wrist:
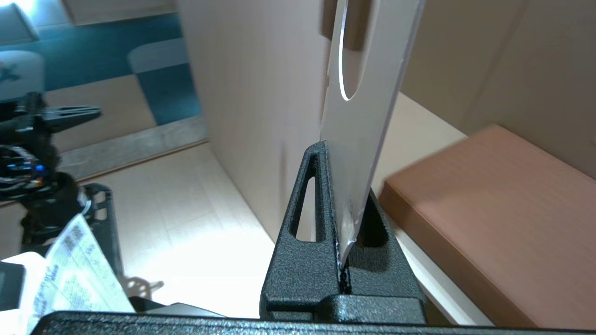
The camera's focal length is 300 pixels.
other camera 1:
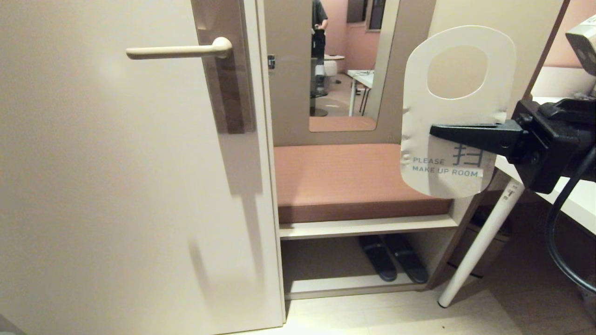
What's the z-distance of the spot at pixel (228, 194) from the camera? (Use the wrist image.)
Approx. 122.5cm
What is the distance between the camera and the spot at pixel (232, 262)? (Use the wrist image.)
Approx. 102.8cm
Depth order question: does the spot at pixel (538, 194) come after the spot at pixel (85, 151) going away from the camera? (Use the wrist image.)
No
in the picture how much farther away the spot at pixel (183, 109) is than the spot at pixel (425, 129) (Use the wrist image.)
Approx. 59.2cm
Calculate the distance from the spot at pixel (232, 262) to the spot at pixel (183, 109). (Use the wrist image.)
Approx. 82.8cm
